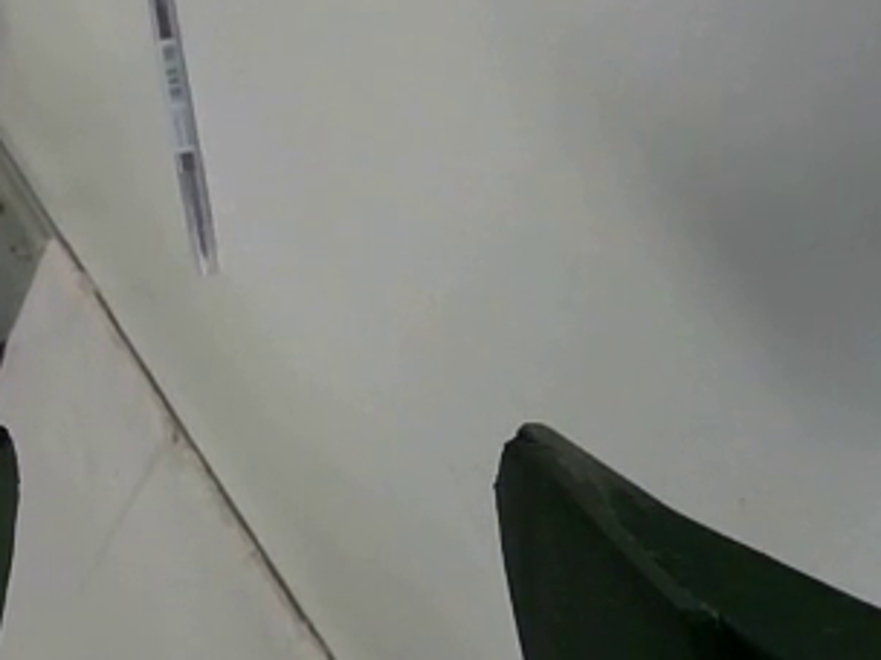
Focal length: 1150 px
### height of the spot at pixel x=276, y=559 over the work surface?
about 0.0 centimetres

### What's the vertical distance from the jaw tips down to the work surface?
about 20.8 centimetres

